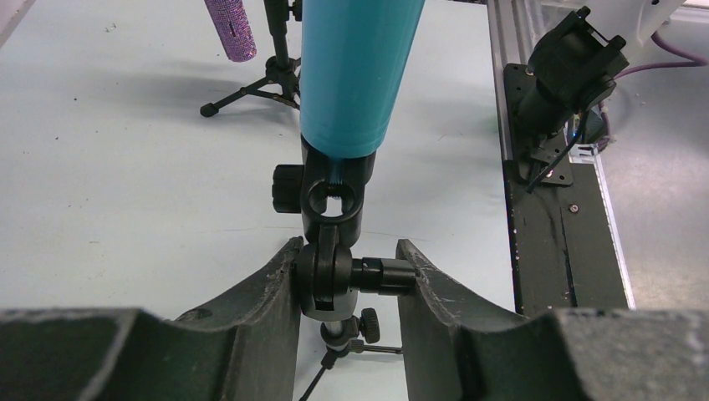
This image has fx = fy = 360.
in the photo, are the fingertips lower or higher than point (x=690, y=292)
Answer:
higher
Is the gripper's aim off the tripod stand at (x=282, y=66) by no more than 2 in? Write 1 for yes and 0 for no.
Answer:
0
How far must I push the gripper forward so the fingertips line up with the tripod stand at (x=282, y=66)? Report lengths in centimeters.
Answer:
31.1 cm
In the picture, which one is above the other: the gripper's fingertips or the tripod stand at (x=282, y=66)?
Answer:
the tripod stand at (x=282, y=66)
